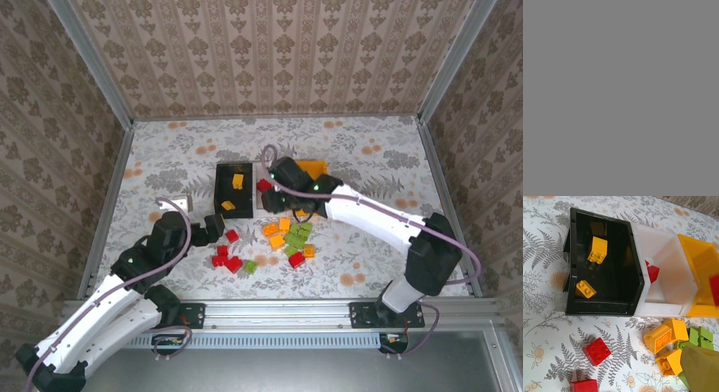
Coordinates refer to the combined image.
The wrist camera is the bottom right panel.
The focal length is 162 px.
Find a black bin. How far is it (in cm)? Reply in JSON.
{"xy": [572, 258], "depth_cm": 23.3}
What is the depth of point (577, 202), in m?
0.41
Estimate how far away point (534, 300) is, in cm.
26.8
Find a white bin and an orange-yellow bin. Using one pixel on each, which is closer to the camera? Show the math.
White bin: at (666, 258), depth ≈ 37.1 cm
Orange-yellow bin: at (701, 266), depth ≈ 41.5 cm
Comparison: 37.1 < 41.5
Closer to the camera: white bin
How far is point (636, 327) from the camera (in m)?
0.31
